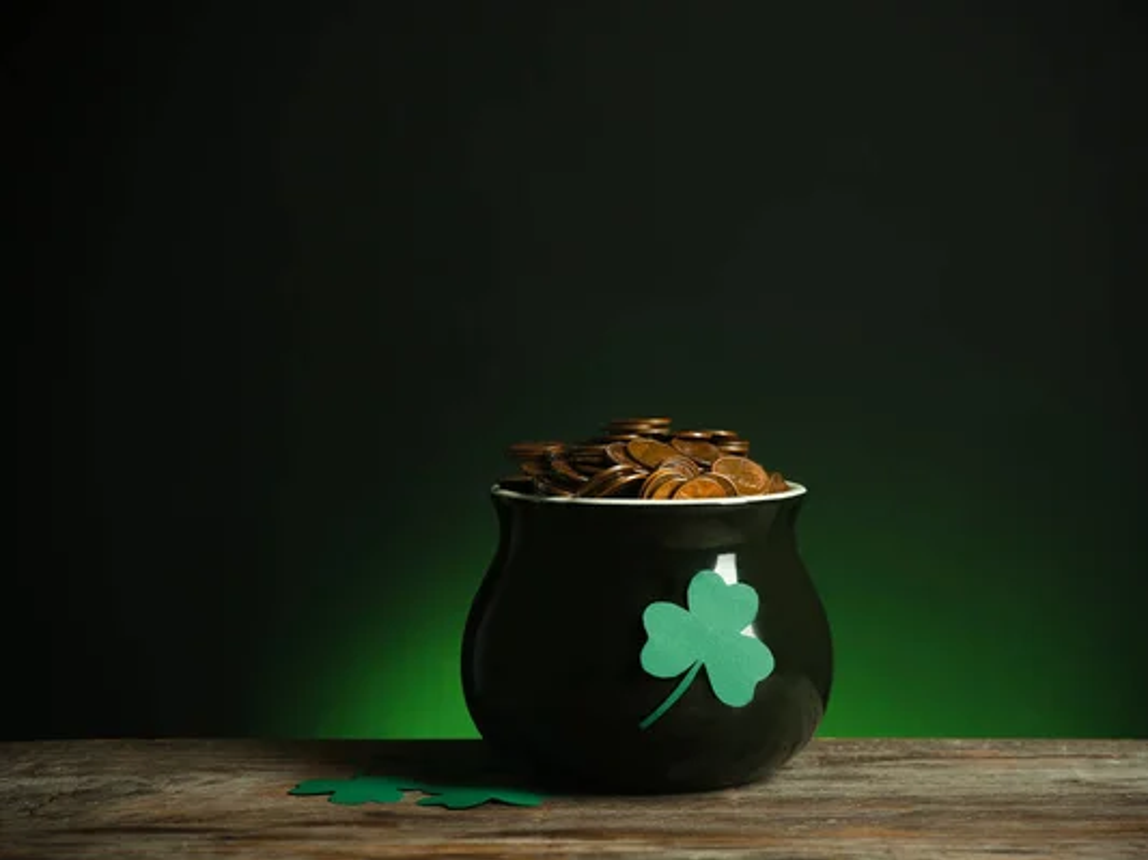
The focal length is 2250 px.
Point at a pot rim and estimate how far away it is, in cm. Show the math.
Pixel: (653, 503)
Edge pixels: (490, 492), (806, 492)
Size in the image = 806 - 490 = 316 px
Physical size ~ 11.3 cm
Distance = focal length * physical size / size in the image = 2250 * 11.3 / 316 = 80.5 cm
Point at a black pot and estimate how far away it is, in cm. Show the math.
Pixel: (638, 658)
Edge pixels: (466, 641), (828, 645)
Size in the image = sqrt((828 - 466)**2 + (645 - 641)**2) = 362 px
Physical size ~ 12.2 cm
Distance = focal length * physical size / size in the image = 2250 * 12.2 / 362 = 75.8 cm
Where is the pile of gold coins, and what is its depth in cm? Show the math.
Pixel: (642, 464)
Edge pixels: (509, 455), (782, 477)
Size in the image = sqrt((782 - 509)**2 + (477 - 455)**2) = 274 px
Physical size ~ 9.6 cm
Distance = focal length * physical size / size in the image = 2250 * 9.6 / 274 = 78.8 cm
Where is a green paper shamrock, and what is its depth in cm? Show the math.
Pixel: (707, 641)
Edge pixels: (640, 727), (752, 587)
Size in the image = sqrt((752 - 640)**2 + (727 - 587)**2) = 179 px
Physical size ~ 6.0 cm
Distance = focal length * physical size / size in the image = 2250 * 6.0 / 179 = 75.4 cm
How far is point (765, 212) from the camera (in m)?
0.994
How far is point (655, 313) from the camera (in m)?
0.994
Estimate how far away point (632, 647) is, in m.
0.751
